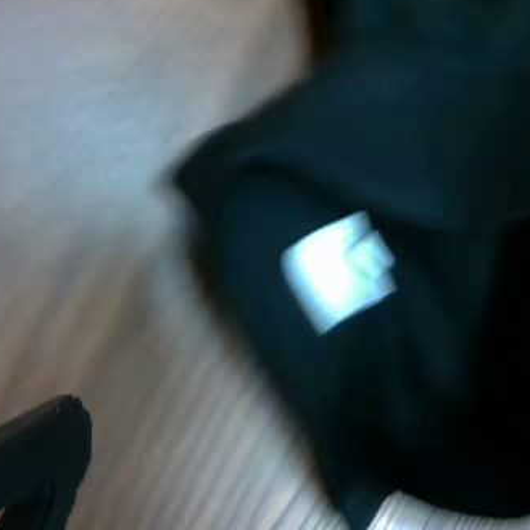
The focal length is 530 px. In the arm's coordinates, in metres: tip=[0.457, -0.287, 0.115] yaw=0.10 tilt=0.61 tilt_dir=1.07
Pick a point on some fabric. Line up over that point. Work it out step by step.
Fabric: at (477, 124)
Spot straight below the gripper: (227, 334)
Offset right in the image ≈ 0.065 m
Offset up in the image ≈ 0.073 m
Image right, in the arm's axes = (cos(yaw), sin(yaw)) = (cos(0.10), sin(0.10)) = (0.995, 0.100)
Image up, in the arm's axes = (-sin(yaw), cos(yaw)) = (-0.100, 0.995)
Move = offset right × image right + offset up × image up = 0.065 × (0.995, 0.100) + 0.073 × (-0.100, 0.995) = (0.057, 0.079) m
Target = tip + move = (0.457, -0.287) + (0.057, 0.079) = (0.514, -0.208) m
Distance to move = √(0.057² + 0.079²) = 0.097 m
Lined up to begin with (within 0.02 m)? 0.097 ≥ 0.02, so no
